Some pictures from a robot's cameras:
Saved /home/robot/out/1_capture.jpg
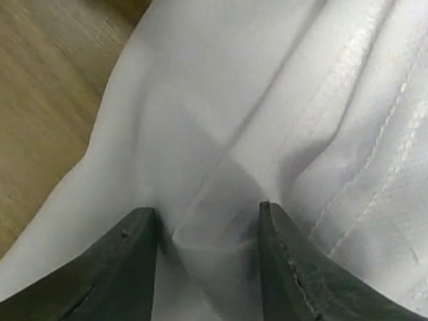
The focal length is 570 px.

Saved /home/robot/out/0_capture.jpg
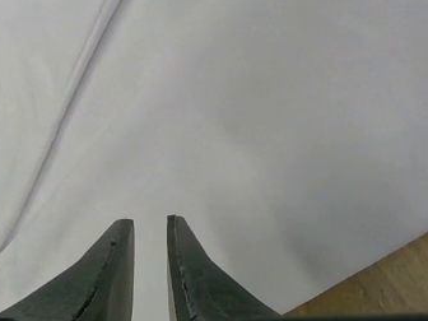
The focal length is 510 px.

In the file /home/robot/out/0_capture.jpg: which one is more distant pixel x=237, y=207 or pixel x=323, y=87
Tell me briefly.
Checking pixel x=237, y=207 against pixel x=323, y=87, the farther from the camera turns out to be pixel x=237, y=207.
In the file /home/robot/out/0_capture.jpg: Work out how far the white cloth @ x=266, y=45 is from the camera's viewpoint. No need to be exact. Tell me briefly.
From the lens, the white cloth @ x=266, y=45 is about 0.17 m away.
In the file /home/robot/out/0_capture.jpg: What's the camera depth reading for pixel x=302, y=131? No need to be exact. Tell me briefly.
In camera coordinates, pixel x=302, y=131 has a depth of 0.17 m.
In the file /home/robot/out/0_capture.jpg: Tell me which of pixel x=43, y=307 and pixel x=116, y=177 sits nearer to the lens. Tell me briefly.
In the depth comparison of pixel x=43, y=307 and pixel x=116, y=177, the closer one is pixel x=43, y=307.
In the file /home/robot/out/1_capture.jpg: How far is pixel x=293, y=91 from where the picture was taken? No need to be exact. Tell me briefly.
From where the picture was taken, pixel x=293, y=91 is about 0.14 m away.
